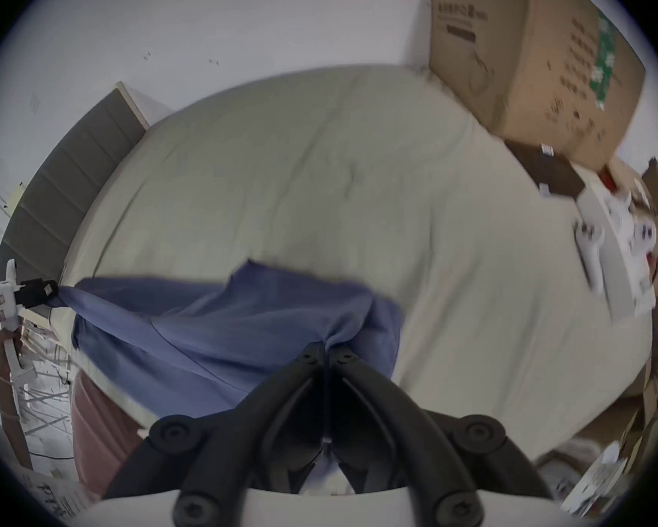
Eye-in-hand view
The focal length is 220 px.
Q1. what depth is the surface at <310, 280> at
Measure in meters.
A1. 0.240 meters, roughly.

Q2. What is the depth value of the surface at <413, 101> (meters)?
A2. The camera is 0.423 meters from the surface at <413, 101>.

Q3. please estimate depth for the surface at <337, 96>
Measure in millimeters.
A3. Estimated at 468 millimeters.

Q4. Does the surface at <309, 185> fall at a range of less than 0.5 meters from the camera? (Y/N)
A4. Y

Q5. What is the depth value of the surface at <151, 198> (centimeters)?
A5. The depth is 39.3 centimeters.

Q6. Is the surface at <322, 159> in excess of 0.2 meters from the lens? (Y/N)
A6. Y

